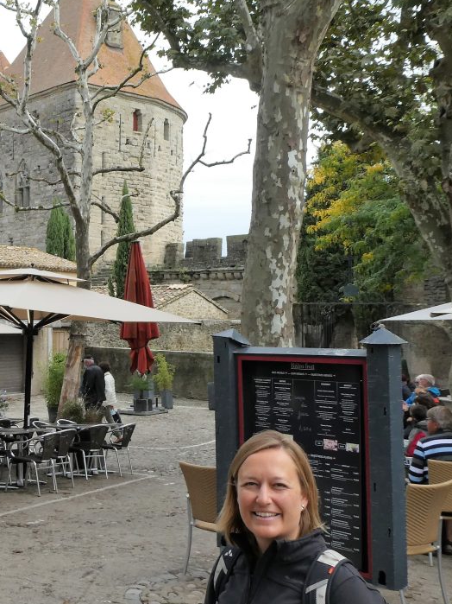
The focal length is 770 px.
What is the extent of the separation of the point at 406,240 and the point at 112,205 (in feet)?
70.6

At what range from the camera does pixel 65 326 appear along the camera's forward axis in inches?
1048

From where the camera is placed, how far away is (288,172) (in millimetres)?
6818

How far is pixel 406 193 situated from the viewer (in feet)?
37.1

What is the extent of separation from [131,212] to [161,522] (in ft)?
102

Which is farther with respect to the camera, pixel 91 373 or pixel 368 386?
pixel 91 373

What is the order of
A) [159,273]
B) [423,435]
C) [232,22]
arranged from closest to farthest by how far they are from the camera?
[423,435] < [232,22] < [159,273]

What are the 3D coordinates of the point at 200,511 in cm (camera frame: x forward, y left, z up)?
(601, 20, -162)

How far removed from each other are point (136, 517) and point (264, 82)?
15.0 feet

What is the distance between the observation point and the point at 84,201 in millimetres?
16143

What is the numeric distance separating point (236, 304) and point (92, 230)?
32.7 feet

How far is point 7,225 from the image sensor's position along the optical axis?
43.5 metres

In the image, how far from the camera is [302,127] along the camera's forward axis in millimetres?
6955

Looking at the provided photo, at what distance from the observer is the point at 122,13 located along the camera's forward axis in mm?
16821

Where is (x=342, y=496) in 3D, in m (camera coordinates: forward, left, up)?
(4.46, -0.66, -1.10)

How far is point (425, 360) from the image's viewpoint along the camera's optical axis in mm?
20709

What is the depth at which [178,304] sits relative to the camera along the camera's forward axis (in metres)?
27.8

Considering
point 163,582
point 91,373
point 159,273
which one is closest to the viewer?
point 163,582

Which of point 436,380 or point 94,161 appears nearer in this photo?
point 436,380

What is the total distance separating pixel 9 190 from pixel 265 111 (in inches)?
1561

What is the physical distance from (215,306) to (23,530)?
2260cm

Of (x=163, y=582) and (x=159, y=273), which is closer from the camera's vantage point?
(x=163, y=582)

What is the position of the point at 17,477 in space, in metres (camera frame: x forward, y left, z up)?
(9.69, 2.63, -2.21)
